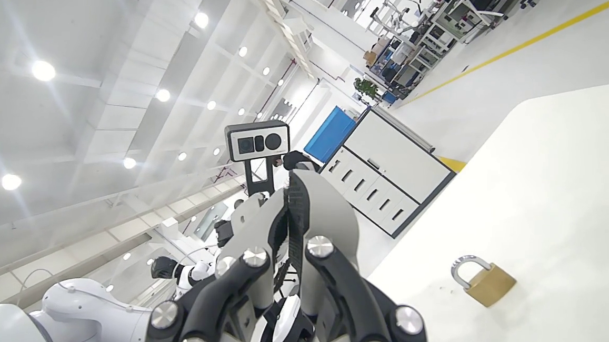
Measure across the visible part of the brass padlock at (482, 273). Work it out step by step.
Real span ≈ 4.3 cm
Edge pixels: (468, 294), (491, 263)
Span in the image = √((491 − 468)² + (294 − 263)²) = 39 px
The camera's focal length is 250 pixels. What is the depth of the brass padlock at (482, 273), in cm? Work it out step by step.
Depth = focal length × real span / span in the image = 250 × 4.3 / 39 = 27.6 cm
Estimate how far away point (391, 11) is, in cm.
583.0
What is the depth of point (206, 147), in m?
5.822
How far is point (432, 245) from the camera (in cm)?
43.3
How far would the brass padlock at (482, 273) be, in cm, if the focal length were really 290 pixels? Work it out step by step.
Depth = focal length × real span / span in the image = 290 × 4.3 / 39 = 32.0 cm
